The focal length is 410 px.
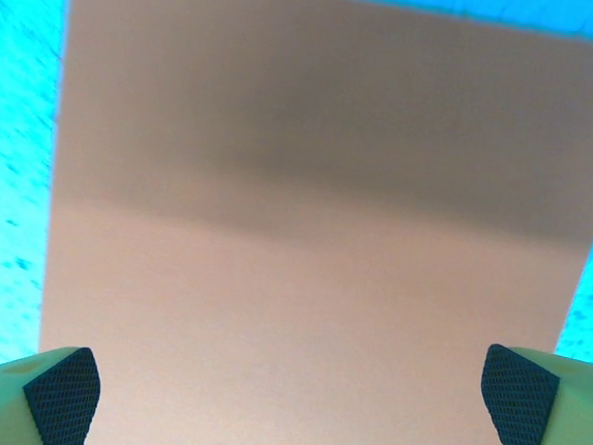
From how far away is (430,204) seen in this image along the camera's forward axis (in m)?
0.14

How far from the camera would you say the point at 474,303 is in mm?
144

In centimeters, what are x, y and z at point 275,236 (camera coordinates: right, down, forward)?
(-0.7, 0.5, 14.3)

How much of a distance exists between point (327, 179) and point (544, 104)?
73 millimetres

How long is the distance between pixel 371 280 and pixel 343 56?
0.251 feet

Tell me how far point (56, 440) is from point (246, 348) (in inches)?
3.16

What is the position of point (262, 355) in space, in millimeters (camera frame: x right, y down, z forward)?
(-13, 50, 152)

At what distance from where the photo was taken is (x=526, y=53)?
0.418 feet

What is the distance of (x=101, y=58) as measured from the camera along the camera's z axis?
0.14m

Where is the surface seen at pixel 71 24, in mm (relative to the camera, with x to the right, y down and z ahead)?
(-77, -68, 134)

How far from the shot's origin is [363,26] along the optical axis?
0.423ft

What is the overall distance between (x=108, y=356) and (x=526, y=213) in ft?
0.53

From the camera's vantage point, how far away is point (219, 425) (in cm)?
15.9

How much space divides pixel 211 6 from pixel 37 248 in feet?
0.36

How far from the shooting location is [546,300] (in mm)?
142

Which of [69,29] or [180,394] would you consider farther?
[180,394]

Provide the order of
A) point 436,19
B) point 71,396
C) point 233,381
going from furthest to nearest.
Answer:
point 233,381, point 436,19, point 71,396

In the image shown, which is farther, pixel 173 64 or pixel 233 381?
pixel 233 381

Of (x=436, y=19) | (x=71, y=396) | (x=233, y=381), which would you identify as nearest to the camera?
(x=71, y=396)

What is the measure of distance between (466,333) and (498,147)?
0.07 meters

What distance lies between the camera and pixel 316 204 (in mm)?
140

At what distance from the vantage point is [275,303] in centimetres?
14.8
